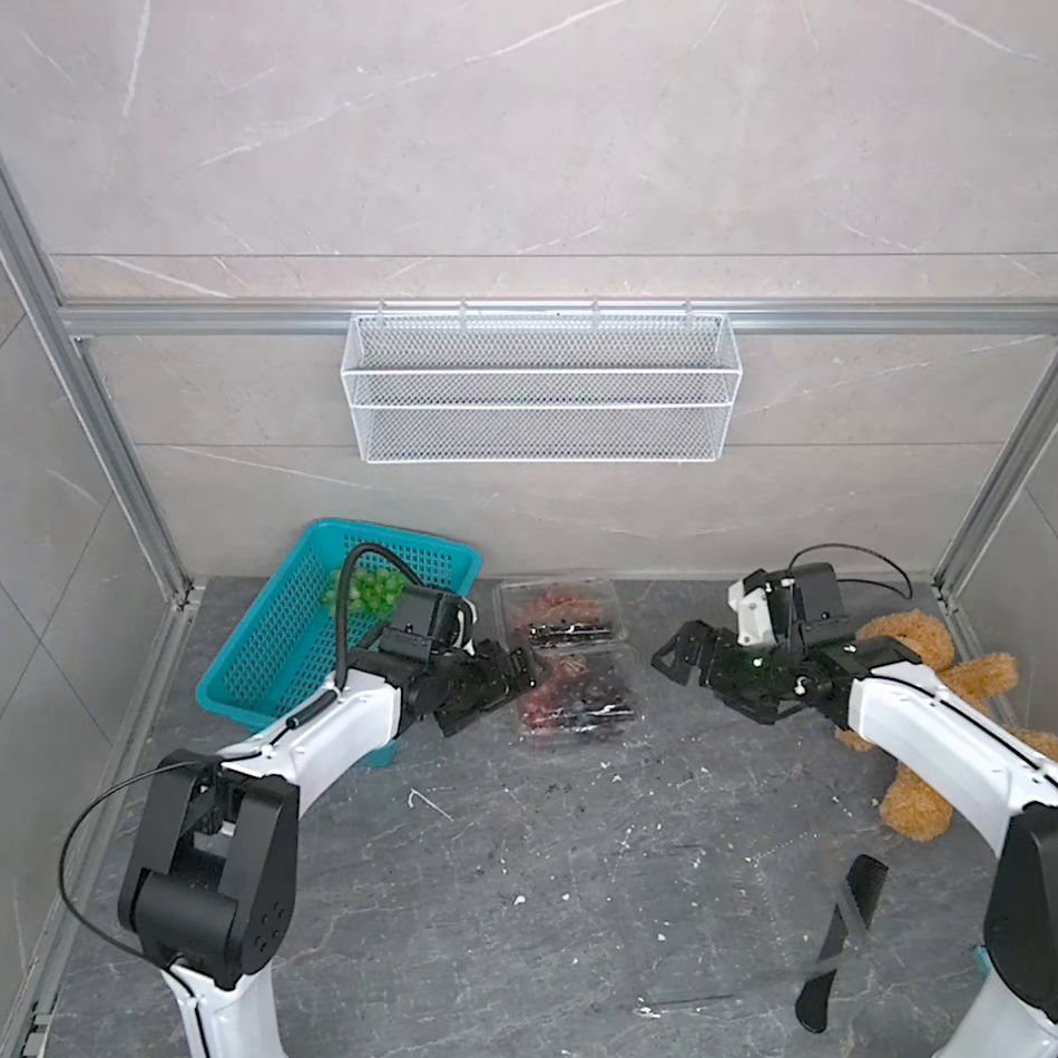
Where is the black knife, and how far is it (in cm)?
(865, 878), 94.7 cm
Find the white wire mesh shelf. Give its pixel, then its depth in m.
(408, 400), 0.955 m
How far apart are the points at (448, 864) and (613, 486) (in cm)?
56.0
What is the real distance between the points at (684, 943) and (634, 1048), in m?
0.125
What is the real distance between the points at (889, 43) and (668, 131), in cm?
20.7
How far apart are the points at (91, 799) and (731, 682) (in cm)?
82.3
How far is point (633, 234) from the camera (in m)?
0.876
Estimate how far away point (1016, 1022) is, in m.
0.547
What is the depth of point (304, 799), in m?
0.524
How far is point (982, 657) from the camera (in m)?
0.988
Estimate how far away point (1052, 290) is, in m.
0.926
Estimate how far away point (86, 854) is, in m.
1.006
